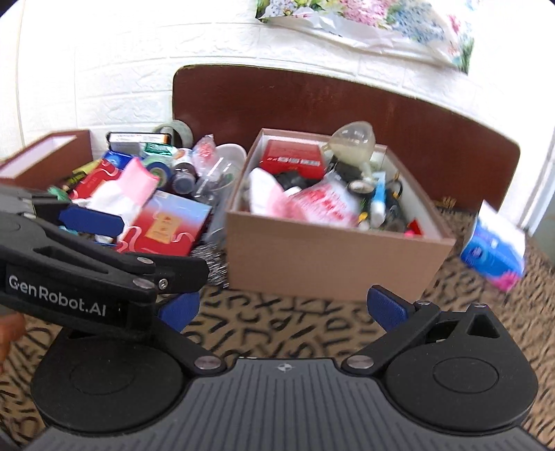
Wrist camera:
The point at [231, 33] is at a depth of 0.400 m.
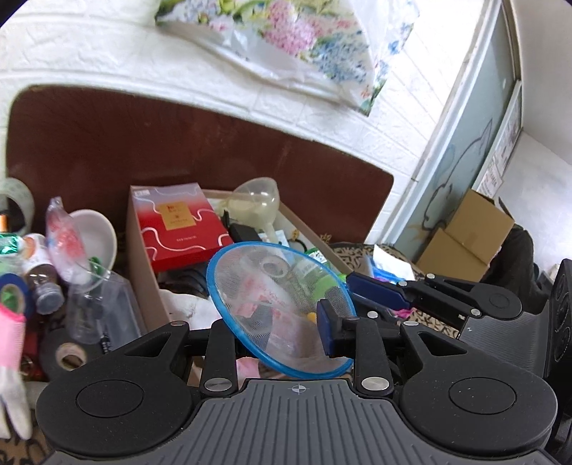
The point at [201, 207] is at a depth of 0.325 m.
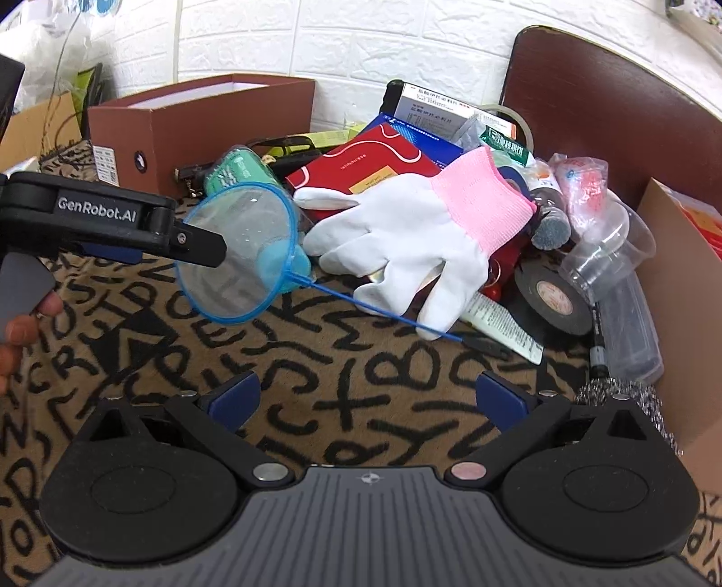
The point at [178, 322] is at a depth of 0.191 m.
